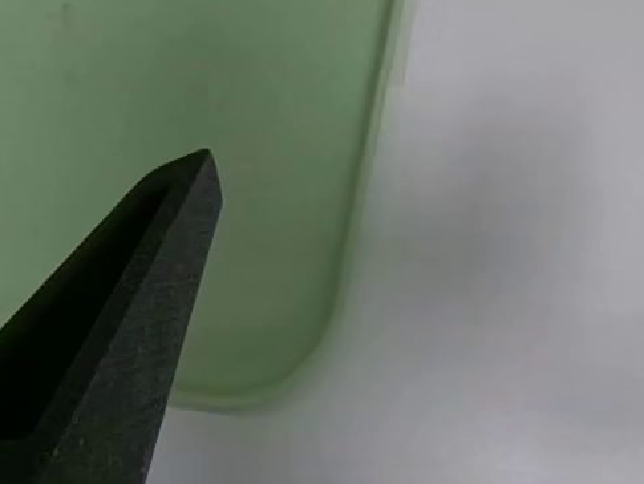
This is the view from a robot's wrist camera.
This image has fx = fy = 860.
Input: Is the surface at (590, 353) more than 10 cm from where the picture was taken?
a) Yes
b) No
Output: a
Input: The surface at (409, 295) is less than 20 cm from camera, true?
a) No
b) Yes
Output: a
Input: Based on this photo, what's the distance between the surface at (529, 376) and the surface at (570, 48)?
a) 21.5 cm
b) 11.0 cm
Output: b
